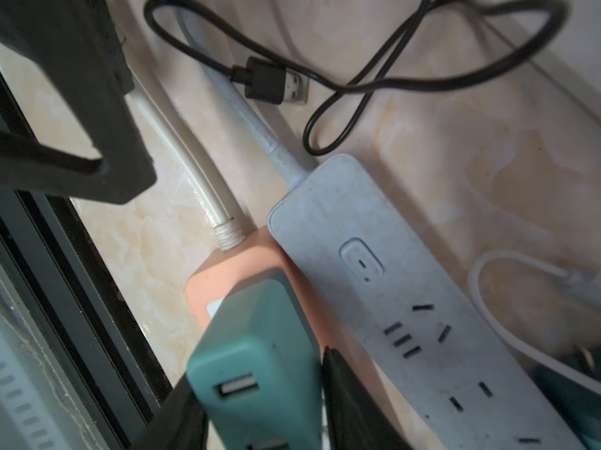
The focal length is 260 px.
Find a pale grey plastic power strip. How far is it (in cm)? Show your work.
Pixel: (336, 223)
Endpoints: (382, 369), (468, 300)
Span in pixels = √((468 - 382)² + (369 - 300)²) = 110 px
True span ≈ 4.4 cm
Depth = focal length · true span / span in pixels = 260 · 4.4 / 110 = 10.4 cm
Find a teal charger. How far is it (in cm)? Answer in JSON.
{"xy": [254, 376], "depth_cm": 6.8}
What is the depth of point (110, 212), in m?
0.152
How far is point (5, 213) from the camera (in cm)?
16.3
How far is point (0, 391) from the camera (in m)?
0.193
